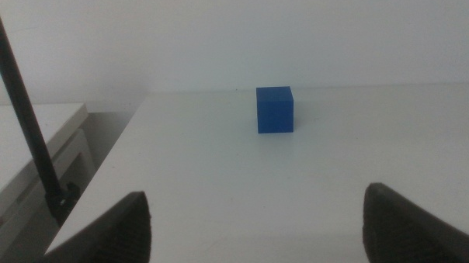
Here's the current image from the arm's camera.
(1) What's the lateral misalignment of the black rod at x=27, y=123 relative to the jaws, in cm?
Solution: Left: 28.6 cm.
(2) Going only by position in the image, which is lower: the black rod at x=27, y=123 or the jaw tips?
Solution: The jaw tips.
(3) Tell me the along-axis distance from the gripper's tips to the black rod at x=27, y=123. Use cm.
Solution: 32.4 cm.
